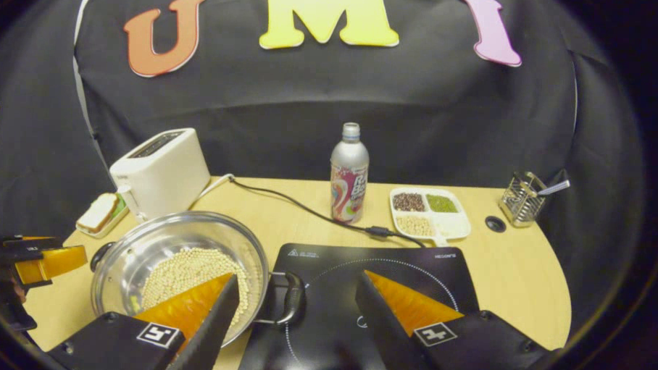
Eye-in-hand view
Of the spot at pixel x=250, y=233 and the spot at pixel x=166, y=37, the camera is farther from the spot at pixel x=166, y=37.
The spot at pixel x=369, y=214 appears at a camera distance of 0.48 m.
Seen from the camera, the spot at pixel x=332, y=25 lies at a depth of 0.47 m.
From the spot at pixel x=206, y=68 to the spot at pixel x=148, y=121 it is 0.31 m.
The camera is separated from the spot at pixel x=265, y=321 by 0.21 m.
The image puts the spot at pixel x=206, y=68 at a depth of 0.53 m.
